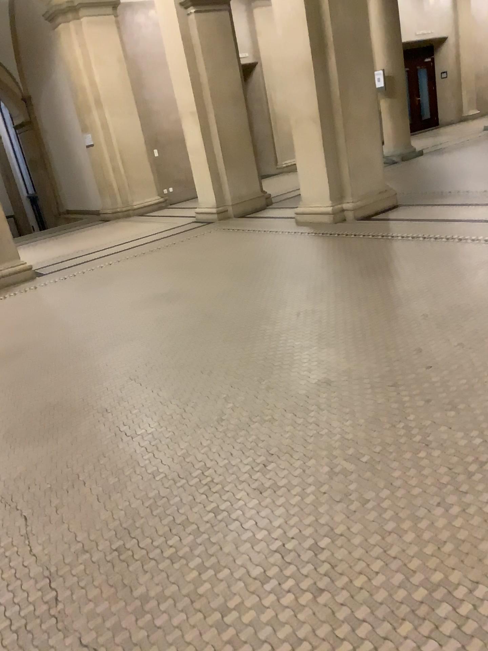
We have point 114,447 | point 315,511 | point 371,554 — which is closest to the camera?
point 371,554

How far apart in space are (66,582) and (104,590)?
0.17 metres

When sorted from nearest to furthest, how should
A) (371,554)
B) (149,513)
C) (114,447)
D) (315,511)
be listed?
(371,554)
(315,511)
(149,513)
(114,447)

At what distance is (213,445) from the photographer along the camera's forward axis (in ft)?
8.27

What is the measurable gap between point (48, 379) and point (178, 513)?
1.97 m

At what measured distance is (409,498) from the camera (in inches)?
76.2

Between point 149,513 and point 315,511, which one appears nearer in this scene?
point 315,511

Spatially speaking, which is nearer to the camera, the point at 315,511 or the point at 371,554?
the point at 371,554

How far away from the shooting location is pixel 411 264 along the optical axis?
14.8ft

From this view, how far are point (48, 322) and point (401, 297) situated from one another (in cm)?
311

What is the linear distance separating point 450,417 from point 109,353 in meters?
2.47

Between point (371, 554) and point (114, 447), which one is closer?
point (371, 554)

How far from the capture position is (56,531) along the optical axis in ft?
7.07

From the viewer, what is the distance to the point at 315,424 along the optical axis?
8.25 feet

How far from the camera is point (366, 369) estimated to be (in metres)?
2.94

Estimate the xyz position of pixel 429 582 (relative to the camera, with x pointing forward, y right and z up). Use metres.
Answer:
(1.59, 0.55, -0.78)

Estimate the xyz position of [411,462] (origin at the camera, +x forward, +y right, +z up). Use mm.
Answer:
(2115, 664, -567)

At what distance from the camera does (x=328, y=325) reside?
3.65 meters

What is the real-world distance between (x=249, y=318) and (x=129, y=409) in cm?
136

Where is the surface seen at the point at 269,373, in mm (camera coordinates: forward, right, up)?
(3125, 155, -322)

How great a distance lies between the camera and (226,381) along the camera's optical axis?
10.3ft

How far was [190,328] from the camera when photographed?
13.5ft

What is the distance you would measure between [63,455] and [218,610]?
136 centimetres
